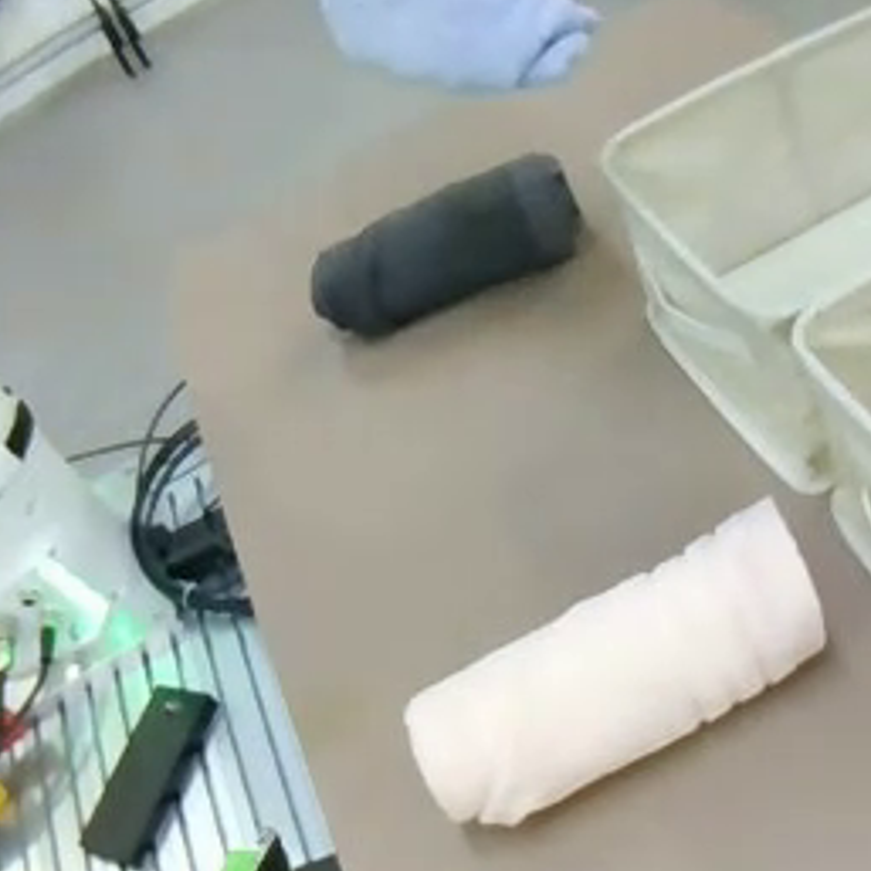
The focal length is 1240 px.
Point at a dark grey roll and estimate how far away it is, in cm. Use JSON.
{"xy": [496, 228], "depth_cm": 87.5}
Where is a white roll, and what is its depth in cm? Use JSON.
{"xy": [655, 659], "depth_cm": 59.2}
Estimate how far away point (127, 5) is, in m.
3.77
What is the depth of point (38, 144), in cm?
361.0
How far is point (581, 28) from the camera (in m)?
0.59
